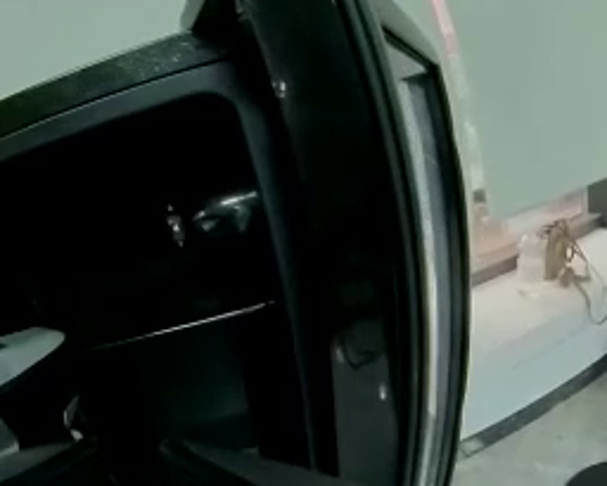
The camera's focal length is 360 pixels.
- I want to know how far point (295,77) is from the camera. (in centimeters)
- 13.7 cm
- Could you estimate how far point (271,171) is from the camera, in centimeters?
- 17.7 cm
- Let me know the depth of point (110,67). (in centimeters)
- 14.4 cm
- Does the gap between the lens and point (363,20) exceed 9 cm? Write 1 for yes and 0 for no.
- 1
